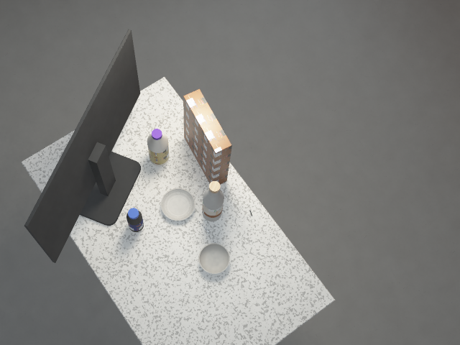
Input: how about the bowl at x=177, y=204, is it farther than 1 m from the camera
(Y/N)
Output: Y.
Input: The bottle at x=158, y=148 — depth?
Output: 1.98 m.
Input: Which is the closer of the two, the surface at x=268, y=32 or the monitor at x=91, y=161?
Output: The monitor at x=91, y=161.
